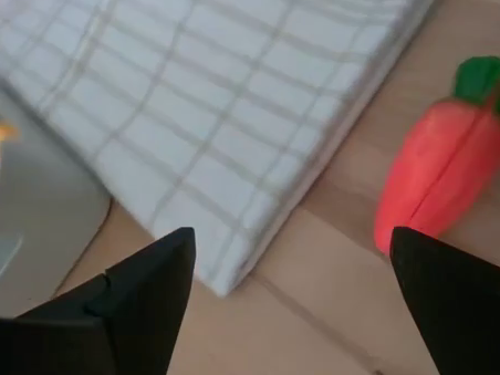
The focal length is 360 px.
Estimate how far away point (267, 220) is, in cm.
18.0
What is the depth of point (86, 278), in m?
0.24
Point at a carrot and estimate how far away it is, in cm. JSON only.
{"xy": [451, 157], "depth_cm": 13.7}
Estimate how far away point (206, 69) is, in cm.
22.1
